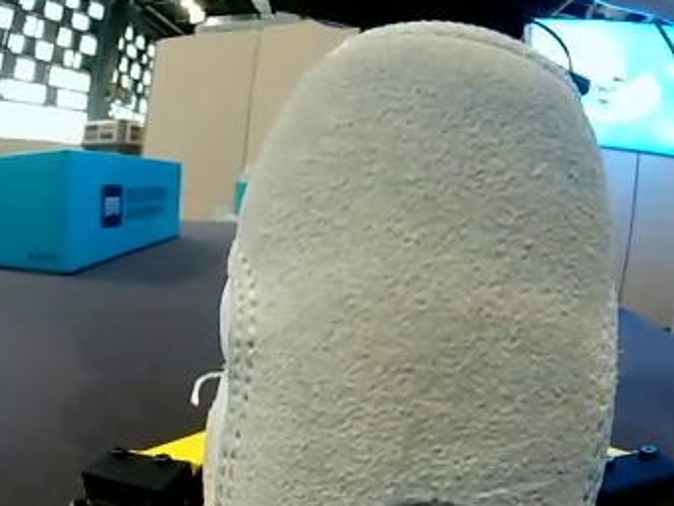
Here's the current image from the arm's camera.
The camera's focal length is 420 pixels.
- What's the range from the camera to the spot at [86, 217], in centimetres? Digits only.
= 44.1
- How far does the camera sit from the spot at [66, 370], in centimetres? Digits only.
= 20.4
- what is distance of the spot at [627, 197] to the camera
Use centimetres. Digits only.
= 202.6
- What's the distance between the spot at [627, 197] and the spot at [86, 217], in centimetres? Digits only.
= 256.8
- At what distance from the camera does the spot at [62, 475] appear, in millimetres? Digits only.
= 119
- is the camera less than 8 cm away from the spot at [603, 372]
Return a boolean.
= True
